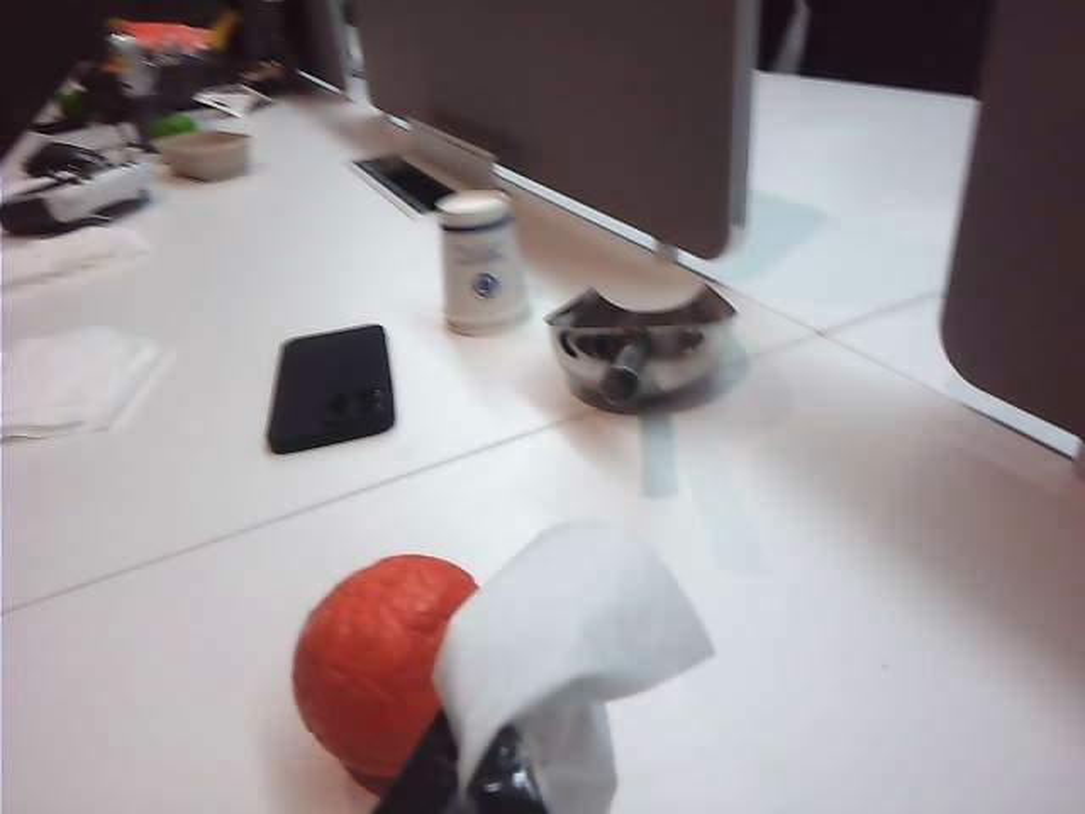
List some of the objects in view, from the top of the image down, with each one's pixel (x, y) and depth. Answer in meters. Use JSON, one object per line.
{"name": "green object", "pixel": [73, 104], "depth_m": 1.944}
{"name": "green object", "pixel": [170, 124], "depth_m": 1.392}
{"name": "beige bowl", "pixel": [202, 155], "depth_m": 1.179}
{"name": "black smartphone", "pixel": [414, 187], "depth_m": 1.030}
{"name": "black and white device", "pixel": [95, 192], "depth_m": 1.016}
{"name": "white napkin", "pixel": [85, 248], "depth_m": 0.889}
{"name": "white cup", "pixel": [482, 260], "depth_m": 0.580}
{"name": "metal ashtray", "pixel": [611, 355], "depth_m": 0.463}
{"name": "white napkin", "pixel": [80, 380], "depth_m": 0.585}
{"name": "black smartphone", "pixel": [331, 387], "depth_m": 0.533}
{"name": "red ball", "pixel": [365, 657], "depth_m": 0.247}

